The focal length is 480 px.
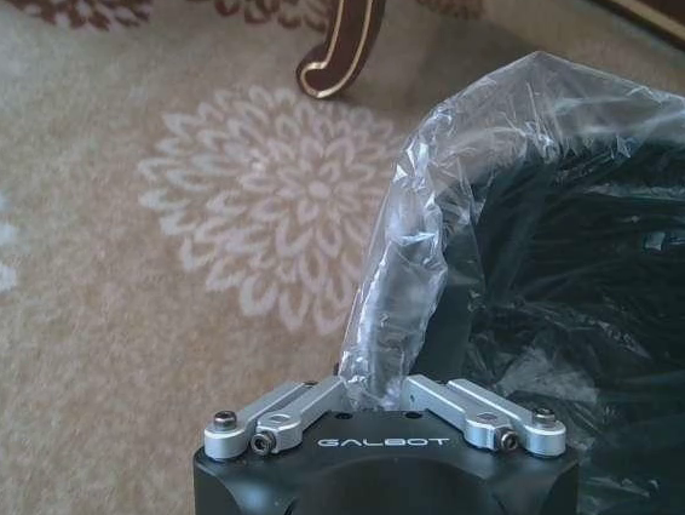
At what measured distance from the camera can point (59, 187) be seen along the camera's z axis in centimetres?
52.4

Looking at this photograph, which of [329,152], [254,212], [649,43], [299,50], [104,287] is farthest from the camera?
[649,43]

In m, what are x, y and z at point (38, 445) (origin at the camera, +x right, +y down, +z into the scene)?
(-0.247, 0.153, 0.384)

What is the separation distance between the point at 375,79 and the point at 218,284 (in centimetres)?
52.4

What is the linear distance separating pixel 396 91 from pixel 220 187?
0.417 meters

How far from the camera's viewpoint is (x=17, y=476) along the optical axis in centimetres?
36.7

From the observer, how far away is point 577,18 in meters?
1.411

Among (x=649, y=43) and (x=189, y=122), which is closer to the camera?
(x=189, y=122)

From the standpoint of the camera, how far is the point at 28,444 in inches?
15.04

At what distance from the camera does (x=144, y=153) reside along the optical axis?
0.590 metres

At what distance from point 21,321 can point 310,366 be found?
275 millimetres

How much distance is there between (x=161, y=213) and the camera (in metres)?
0.549

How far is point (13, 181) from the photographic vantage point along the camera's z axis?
509 mm

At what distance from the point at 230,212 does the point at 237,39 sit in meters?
0.374

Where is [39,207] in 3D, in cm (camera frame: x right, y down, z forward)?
(-32.1, -5.3, 50.2)

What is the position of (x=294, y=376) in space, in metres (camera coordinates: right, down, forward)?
(-0.049, 0.123, 0.491)

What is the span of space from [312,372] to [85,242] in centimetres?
27.4

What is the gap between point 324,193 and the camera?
2.149 feet

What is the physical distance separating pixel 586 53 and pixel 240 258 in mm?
1194

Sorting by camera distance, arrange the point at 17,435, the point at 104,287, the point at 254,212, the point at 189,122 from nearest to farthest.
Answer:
the point at 17,435, the point at 104,287, the point at 254,212, the point at 189,122

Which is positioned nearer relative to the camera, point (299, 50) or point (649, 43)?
point (299, 50)

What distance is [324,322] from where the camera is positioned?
0.539 m

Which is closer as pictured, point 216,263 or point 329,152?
point 216,263
